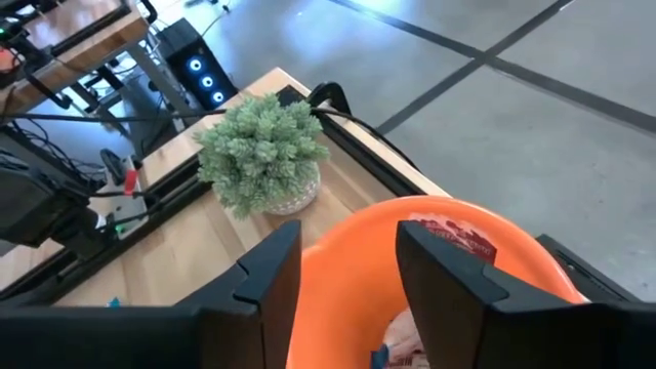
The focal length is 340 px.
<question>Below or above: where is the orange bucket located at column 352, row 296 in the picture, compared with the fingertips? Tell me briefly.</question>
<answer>The orange bucket located at column 352, row 296 appears below the fingertips in the picture.</answer>
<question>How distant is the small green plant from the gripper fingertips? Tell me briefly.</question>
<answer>Estimated at 0.244 meters.</answer>
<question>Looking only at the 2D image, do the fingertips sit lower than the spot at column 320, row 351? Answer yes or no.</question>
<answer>No.</answer>
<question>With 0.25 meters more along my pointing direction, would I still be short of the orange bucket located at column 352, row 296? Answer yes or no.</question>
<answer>No.</answer>
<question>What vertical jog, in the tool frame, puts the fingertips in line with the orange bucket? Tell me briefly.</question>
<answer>Moving 0.123 meters down aligns it.</answer>
